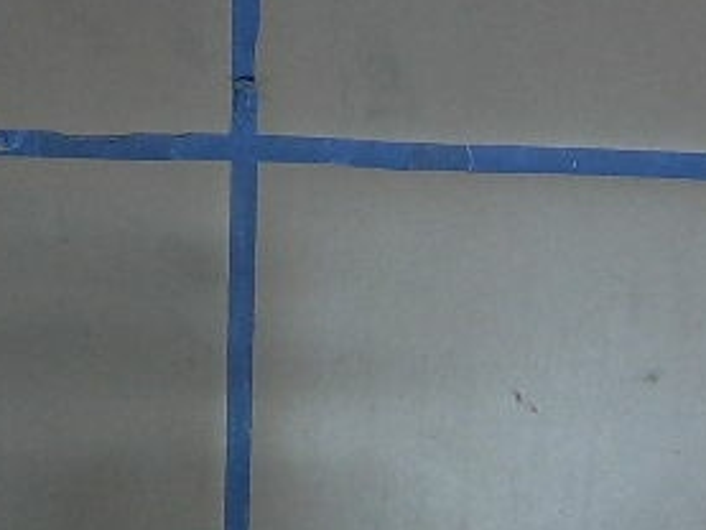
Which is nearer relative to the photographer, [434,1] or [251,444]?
[434,1]

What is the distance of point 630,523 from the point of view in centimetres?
48.1

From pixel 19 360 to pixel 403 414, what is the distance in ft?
0.498

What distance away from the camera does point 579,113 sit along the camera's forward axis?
44.1 centimetres

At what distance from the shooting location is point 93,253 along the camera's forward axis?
1.466 feet

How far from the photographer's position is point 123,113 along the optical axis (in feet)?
1.426

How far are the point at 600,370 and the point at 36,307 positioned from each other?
219 millimetres

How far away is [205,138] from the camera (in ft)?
1.436

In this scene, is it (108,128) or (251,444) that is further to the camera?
(251,444)

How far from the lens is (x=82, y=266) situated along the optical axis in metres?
0.448

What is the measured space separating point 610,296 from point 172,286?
16.8cm

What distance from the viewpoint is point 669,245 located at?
454 mm

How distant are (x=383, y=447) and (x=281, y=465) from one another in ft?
0.135

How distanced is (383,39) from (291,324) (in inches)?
4.44

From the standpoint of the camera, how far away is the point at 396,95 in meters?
0.437

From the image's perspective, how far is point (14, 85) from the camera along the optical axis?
431 mm

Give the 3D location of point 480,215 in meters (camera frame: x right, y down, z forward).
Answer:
(0.048, -0.019, 0.448)

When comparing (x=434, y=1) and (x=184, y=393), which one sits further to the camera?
(x=184, y=393)

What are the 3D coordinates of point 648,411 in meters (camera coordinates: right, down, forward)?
(0.116, 0.058, 0.469)

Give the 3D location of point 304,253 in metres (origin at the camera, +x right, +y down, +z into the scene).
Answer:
(-0.018, -0.004, 0.450)

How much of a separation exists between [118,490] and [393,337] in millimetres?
127
